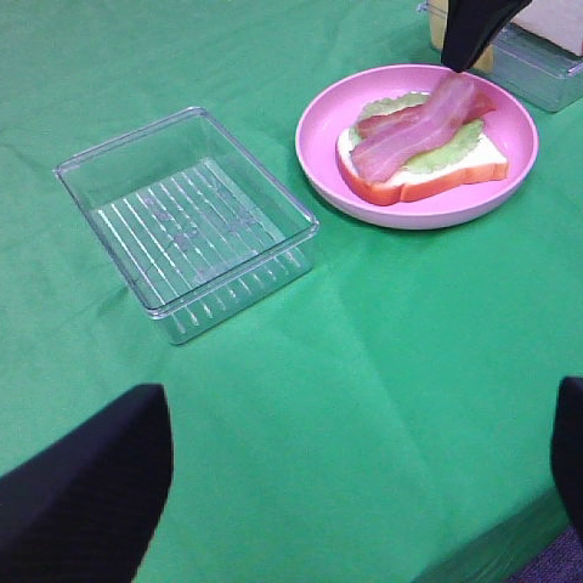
Would a move to the left bring the gripper in line with the bacon near <379, 154>?
(1) No
(2) Yes
(1)
Project the fingertip-to-bacon near <379, 154> vector onto the approach axis: how long is it?
(1) 0.41 m
(2) 1.25 m
(3) 0.71 m
(1)
